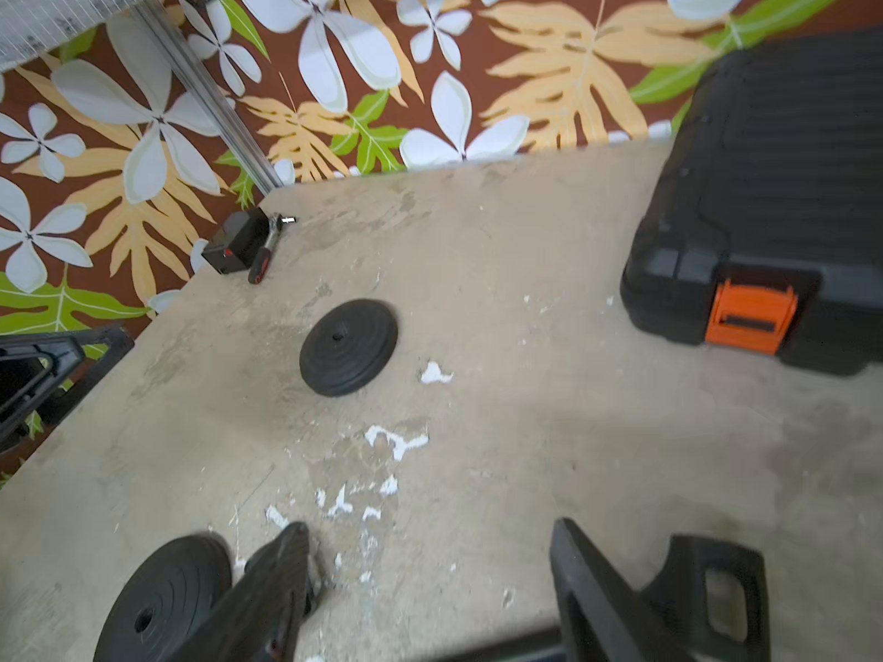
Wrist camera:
Prompt: What's the move from fingertips to the orange latch, per gripper axis (cm)?
Response: 18.7 cm to the right, 0.1 cm up and 13.5 cm forward

Prompt: Find the left/right offset of the disc @ (x=350, y=343) relative to the tips of the gripper. [cm]
Response: 8.1 cm to the left

Prompt: Distance the end effector must still advance to come level with the disc @ (x=350, y=343) (cm)?
Response: approximately 26.9 cm

